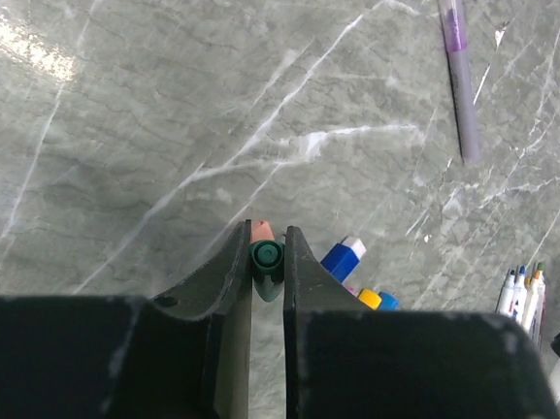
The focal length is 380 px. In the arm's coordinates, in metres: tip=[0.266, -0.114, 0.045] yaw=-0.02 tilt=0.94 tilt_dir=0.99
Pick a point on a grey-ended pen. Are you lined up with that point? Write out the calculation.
Grey-ended pen: at (450, 4)
Where the gripper would land if it went straight down: (232, 218)
Gap right in the picture: about 0.151 m
Gap up in the picture: about 0.124 m
Picture right, in the arm's axes = (cos(yaw), sin(yaw)) = (cos(-0.02), sin(-0.02)) = (1.000, -0.020)
Picture up, in the arm's axes = (-sin(yaw), cos(yaw)) = (0.020, 1.000)
Move = gap right * picture right + gap up * picture up = 0.151 * (1.000, -0.020) + 0.124 * (0.020, 1.000) = (0.153, 0.121) m
Goal = tip + move = (0.266, -0.114) + (0.153, 0.121) = (0.419, 0.007) m
Distance to move = sqrt(0.153^2 + 0.121^2) = 0.195 m
Lined up (within 0.02 m)? 0.195 >= 0.02, so no
